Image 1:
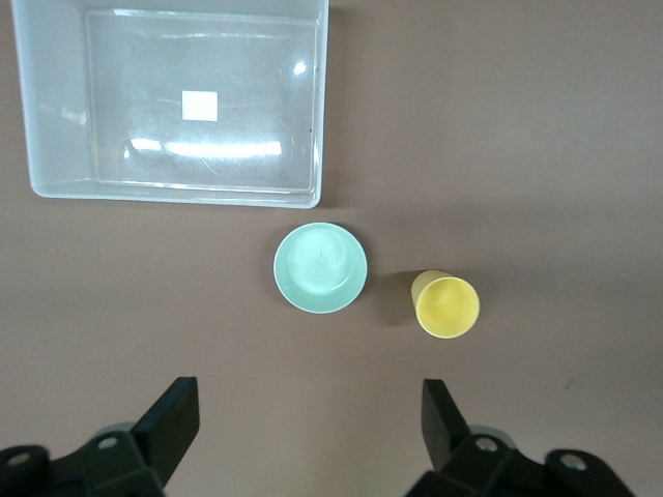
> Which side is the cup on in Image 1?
right
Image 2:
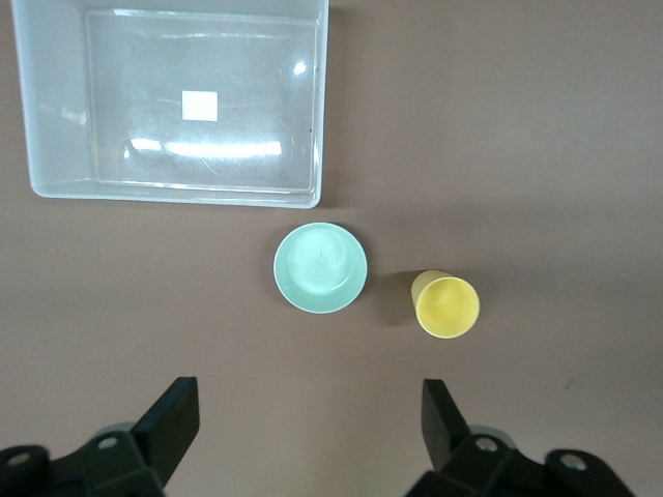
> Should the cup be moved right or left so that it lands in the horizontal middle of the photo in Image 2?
left
